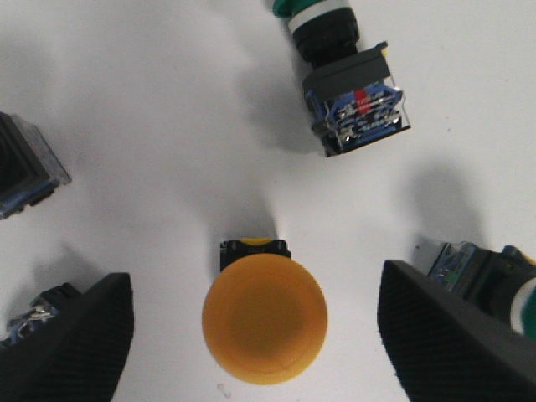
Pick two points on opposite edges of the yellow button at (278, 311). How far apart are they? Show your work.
True span ≈ 4.0 cm
Opposite edges: (202, 311), (327, 311)
Apparent span = 327 − 202 = 125 px
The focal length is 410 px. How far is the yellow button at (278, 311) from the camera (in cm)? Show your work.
Distance from the camera = focal length × true span ÷ apparent span = 410 × 4.0 ÷ 125 = 13.1 cm
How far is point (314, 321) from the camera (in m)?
0.130
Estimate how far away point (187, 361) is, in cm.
20.2
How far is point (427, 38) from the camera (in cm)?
22.0
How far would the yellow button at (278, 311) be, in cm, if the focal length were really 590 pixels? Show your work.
Distance from the camera = focal length × true span ÷ apparent span = 590 × 4.0 ÷ 125 = 18.9 cm
